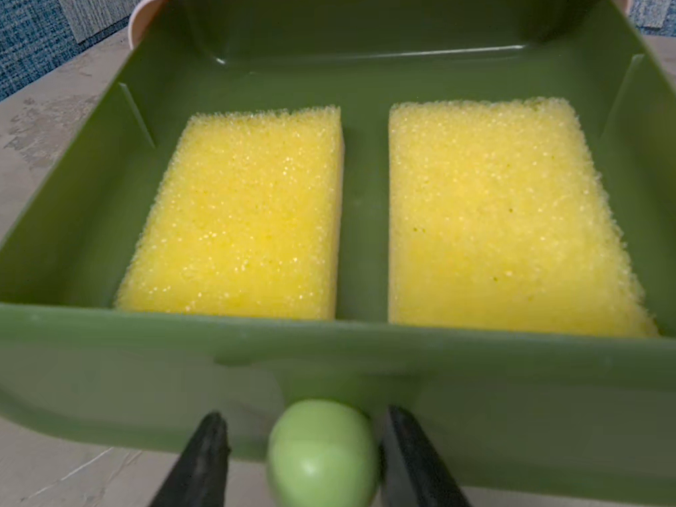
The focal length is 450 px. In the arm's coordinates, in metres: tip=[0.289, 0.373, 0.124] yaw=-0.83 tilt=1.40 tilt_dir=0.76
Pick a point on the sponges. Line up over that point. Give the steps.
Sponges: pixel (235, 216)
Going straight down, the gripper lands at: (309, 448)
Error right in the picture: about -0.028 m
Error up in the picture: about 0.082 m
Picture right, in the arm's axes = (cos(yaw), sin(yaw)) = (cos(-0.83), sin(-0.83)) = (0.675, -0.738)
Picture up, in the arm's axes = (-sin(yaw), cos(yaw)) = (0.738, 0.675)
Move = error right * picture right + error up * picture up = -0.028 * (0.675, -0.738) + 0.082 * (0.738, 0.675) = (0.042, 0.076) m
Goal = tip + move = (0.289, 0.373) + (0.042, 0.076) = (0.331, 0.449) m
Distance to move = sqrt(0.042^2 + 0.076^2) = 0.087 m
Lined up before the move (within 0.02 m)? 0.087 >= 0.02, so no
